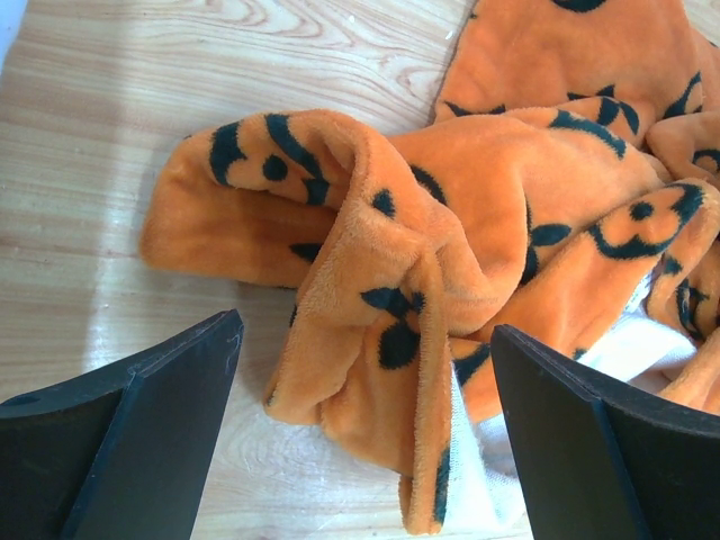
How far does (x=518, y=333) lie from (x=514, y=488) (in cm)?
10.7

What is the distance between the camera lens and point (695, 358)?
265mm

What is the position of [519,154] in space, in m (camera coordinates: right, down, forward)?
(0.074, -0.058, 0.212)

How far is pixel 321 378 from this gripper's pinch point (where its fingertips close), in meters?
0.045

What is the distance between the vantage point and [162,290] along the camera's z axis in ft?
0.648

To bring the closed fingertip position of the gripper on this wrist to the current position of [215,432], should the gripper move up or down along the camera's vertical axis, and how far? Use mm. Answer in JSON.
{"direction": "down", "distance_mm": 29}

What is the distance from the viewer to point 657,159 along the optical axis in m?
0.288

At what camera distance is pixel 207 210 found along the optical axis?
18.8 cm

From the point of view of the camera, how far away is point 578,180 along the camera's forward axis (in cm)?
23.3

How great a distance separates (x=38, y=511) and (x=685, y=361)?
0.316m

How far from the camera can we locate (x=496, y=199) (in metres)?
0.208

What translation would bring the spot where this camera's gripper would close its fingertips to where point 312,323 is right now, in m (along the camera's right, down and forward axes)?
(-0.020, 0.000, 0.020)

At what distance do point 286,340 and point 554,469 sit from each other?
11.0 centimetres

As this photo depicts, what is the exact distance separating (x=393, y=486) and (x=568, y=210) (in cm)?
18.0

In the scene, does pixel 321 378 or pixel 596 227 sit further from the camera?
pixel 596 227

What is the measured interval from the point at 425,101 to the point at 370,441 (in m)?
0.189

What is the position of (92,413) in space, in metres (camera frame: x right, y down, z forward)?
(-0.045, 0.023, 0.071)

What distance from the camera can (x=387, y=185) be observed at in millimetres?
149

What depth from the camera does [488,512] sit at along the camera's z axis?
184 mm

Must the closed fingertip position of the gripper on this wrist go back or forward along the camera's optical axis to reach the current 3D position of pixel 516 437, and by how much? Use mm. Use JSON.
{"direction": "back", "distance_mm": 27}

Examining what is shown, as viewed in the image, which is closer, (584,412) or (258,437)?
(584,412)

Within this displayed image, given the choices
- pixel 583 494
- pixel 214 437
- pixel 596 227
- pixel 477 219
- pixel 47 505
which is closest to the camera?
pixel 47 505

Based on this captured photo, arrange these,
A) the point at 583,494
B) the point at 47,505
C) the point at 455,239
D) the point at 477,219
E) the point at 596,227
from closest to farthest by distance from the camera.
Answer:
1. the point at 47,505
2. the point at 583,494
3. the point at 455,239
4. the point at 477,219
5. the point at 596,227

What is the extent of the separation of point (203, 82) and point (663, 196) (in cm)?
25.1

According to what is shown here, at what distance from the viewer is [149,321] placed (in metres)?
0.195

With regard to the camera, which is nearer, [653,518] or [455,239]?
[653,518]

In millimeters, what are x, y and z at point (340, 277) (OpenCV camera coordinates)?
(-10, 1, 159)
